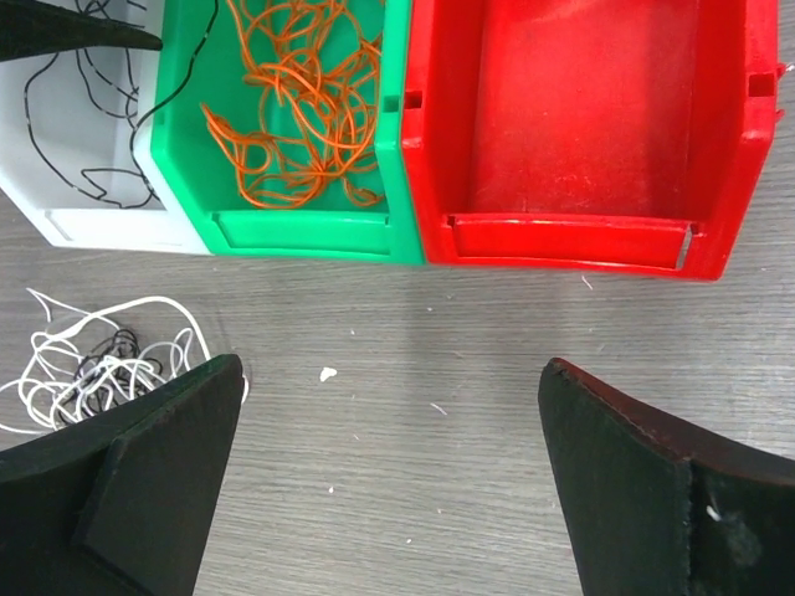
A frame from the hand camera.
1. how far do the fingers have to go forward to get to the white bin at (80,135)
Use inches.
It's 7.5 inches.
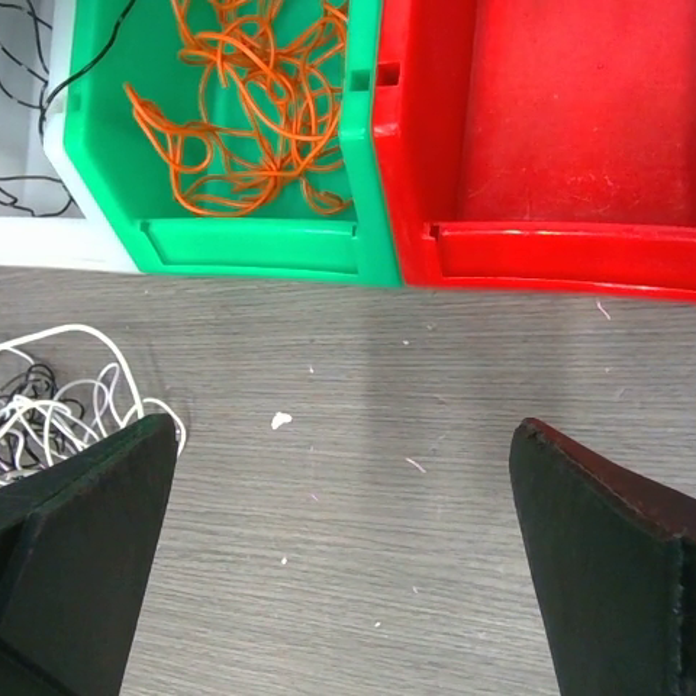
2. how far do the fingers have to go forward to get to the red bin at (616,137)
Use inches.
It's 5.0 inches.
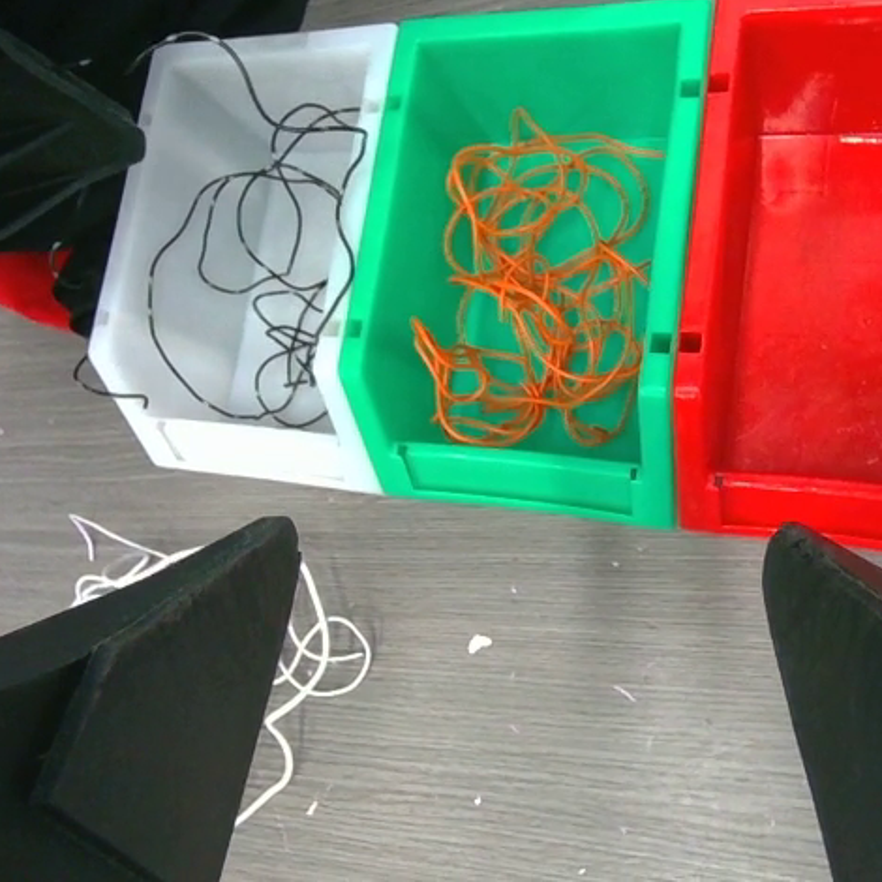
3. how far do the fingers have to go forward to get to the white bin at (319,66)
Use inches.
It's 9.8 inches.
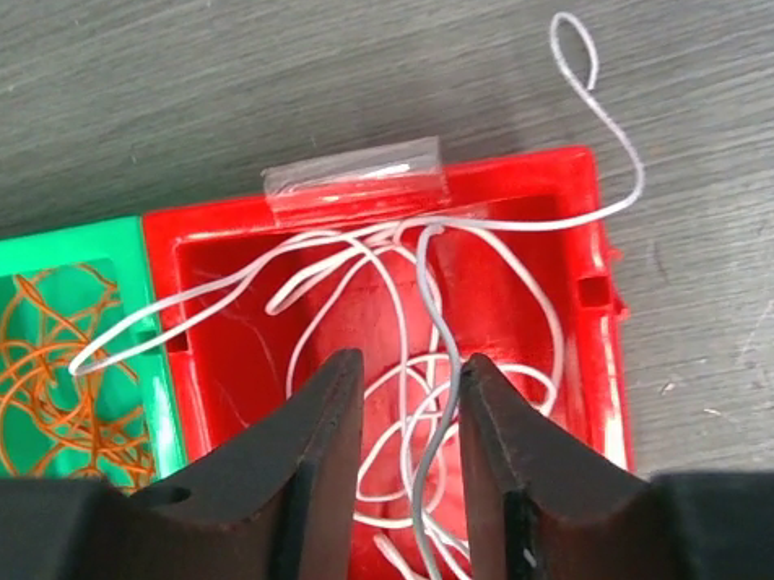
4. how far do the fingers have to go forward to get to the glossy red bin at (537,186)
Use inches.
It's 1.8 inches.
